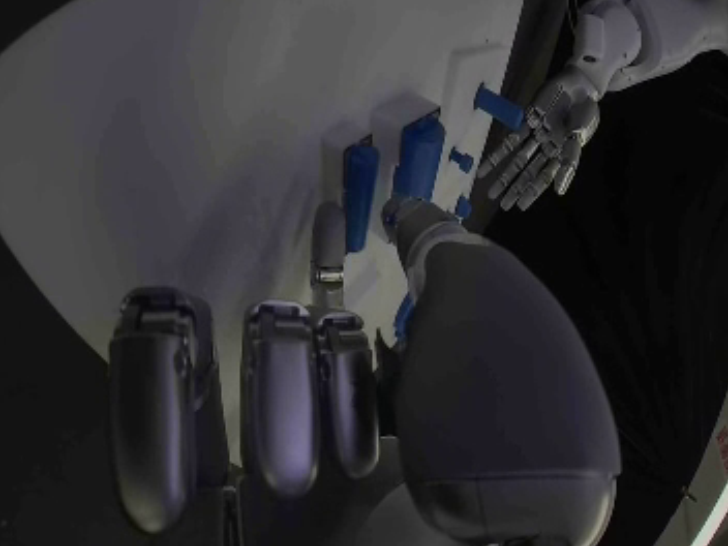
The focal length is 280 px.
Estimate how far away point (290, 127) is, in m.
0.105
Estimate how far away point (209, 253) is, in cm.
10.2
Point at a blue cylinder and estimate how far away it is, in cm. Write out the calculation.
Location: (420, 154)
Edges: (400, 153), (439, 160)
Apparent size = √((439 - 400)² + (160 - 153)²) = 40 px
True size ≈ 2.1 cm
Depth = focal length × true size / apparent size = 280 × 2.1 / 40 = 14.7 cm
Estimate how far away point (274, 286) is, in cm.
14.5
